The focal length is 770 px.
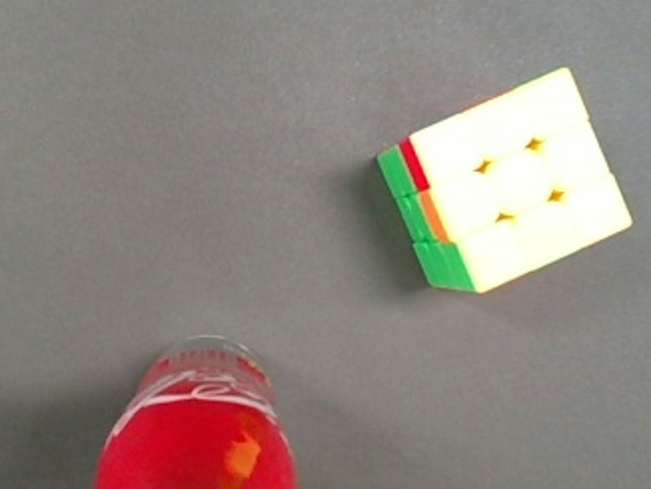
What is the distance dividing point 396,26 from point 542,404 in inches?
6.29

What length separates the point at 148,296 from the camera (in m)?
0.293

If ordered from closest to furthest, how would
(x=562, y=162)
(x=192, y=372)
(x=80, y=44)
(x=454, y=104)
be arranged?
(x=192, y=372) < (x=562, y=162) < (x=80, y=44) < (x=454, y=104)

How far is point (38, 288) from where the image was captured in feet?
0.940

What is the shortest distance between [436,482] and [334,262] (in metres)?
0.098

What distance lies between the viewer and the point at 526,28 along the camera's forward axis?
1.037 feet

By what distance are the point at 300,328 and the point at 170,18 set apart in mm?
129

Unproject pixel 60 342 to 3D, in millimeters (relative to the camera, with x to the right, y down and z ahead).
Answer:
(-103, 38, 288)

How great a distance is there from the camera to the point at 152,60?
29.4cm

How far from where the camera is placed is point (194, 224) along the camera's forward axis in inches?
11.65

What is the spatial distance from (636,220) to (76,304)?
223 mm

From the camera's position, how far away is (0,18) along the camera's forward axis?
0.285 meters

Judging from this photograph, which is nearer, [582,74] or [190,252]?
[190,252]

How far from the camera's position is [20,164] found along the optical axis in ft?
0.937

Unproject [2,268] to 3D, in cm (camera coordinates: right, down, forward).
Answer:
(-12.5, 0.9, 28.4)

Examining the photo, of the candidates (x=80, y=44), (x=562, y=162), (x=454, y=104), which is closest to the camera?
(x=562, y=162)

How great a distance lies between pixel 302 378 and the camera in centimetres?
30.2

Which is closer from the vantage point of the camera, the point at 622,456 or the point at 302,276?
the point at 302,276

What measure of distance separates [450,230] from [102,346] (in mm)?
138

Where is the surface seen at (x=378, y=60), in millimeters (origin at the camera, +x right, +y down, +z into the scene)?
(19, -70, 307)

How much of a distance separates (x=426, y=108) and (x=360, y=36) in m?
0.038

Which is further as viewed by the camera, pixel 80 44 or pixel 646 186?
pixel 646 186

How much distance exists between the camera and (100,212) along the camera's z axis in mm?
290
